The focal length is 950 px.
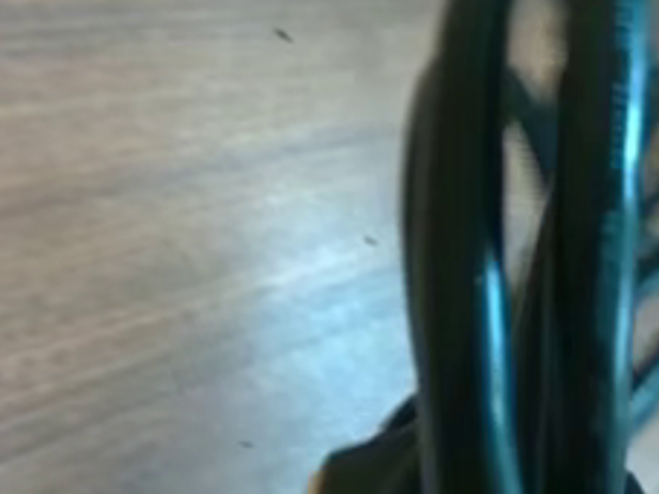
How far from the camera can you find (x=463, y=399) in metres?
0.07

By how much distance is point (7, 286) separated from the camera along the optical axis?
30.7 cm

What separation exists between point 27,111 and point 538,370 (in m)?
0.27

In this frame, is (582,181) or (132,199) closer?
(582,181)

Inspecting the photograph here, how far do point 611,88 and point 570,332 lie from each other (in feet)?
0.07

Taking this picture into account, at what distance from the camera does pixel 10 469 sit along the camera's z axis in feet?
0.98

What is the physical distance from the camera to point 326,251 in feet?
1.23

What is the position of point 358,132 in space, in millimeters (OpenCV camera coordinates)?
(13, -47, 394)

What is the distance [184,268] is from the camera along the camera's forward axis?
34.0 centimetres

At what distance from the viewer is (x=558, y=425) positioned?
0.07 m

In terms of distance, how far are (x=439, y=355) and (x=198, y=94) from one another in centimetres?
29.6

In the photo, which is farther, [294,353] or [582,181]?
[294,353]

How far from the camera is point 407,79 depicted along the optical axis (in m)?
0.41

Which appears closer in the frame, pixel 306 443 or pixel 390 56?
pixel 306 443

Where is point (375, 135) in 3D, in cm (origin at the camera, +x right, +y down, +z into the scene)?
(2.1, -4.7, 39.8)

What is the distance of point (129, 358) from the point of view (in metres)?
0.32

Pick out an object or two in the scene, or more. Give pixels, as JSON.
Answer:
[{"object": "looped cables", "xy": [547, 210]}]

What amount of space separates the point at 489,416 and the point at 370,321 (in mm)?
315
